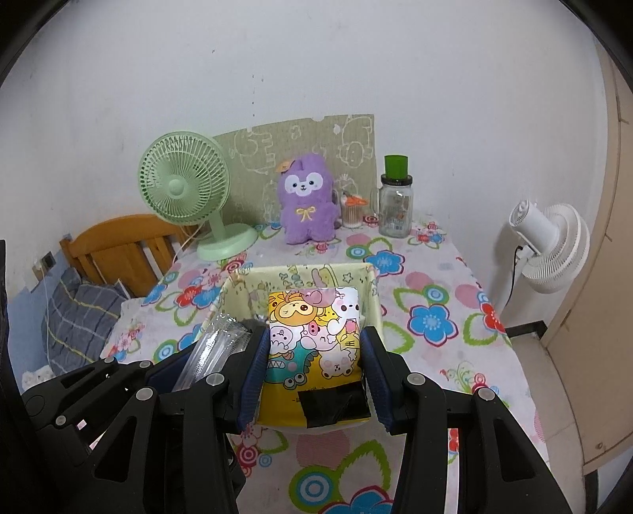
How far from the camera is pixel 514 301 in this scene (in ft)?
2.728

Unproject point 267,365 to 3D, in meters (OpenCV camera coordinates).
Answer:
(-0.022, 0.044, 0.106)

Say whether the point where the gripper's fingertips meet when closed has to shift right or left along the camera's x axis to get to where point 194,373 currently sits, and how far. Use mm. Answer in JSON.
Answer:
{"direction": "left", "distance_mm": 66}

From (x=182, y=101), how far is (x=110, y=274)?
2.745ft

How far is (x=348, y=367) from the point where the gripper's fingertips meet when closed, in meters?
0.030

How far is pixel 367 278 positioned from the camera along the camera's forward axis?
0.301 meters

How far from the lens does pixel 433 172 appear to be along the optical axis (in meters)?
0.570

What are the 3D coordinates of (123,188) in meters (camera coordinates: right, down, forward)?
(-0.674, -0.293, 0.625)

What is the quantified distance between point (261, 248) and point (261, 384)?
1.642ft

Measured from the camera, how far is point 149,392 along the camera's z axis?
2.46 inches

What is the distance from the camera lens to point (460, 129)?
0.484m

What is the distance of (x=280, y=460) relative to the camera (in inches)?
7.96

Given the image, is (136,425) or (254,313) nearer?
(136,425)

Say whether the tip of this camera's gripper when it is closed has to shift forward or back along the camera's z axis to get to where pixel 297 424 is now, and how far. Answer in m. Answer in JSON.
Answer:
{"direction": "back", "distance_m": 0.039}

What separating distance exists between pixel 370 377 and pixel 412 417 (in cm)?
3.1

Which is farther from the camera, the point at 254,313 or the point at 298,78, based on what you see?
the point at 298,78

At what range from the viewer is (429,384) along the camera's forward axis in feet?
0.234

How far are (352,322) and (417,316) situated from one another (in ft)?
0.882

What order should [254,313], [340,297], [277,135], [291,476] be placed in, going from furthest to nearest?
[277,135]
[254,313]
[291,476]
[340,297]

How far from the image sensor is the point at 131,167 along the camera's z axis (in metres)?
0.585

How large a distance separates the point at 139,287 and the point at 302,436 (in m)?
0.991

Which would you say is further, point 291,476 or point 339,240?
point 339,240

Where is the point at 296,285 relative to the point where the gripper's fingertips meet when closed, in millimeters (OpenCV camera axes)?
(-26, -17, 200)

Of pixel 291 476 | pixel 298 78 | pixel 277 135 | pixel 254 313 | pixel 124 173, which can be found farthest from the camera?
pixel 124 173

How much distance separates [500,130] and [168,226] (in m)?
1.063

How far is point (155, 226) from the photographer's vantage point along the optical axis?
0.682 metres

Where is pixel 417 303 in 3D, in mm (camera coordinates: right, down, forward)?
(166, 52, 367)
